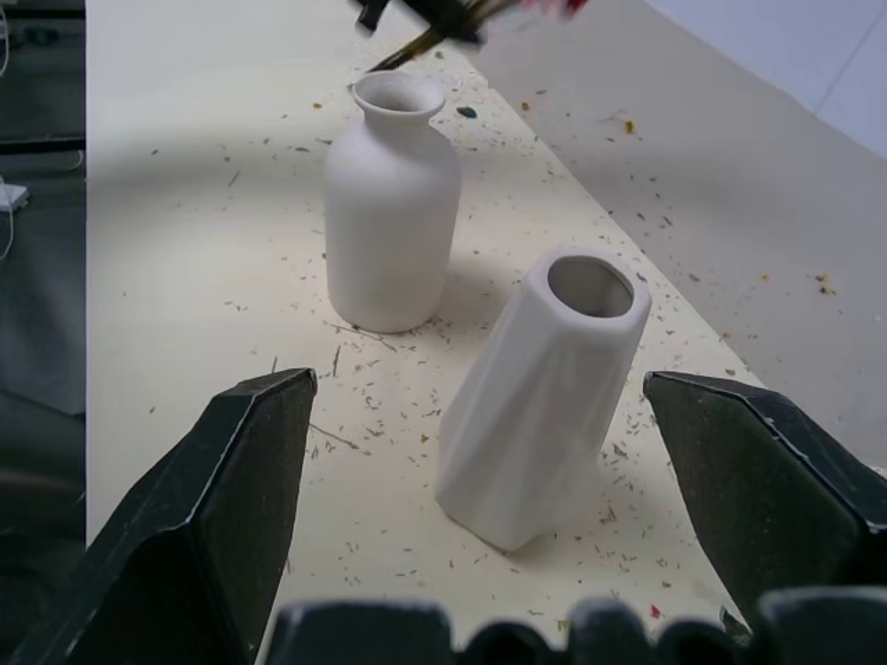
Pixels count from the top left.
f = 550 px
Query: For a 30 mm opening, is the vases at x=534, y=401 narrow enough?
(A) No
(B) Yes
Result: (A)
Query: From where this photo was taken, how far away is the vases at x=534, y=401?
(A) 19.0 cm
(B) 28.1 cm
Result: (A)
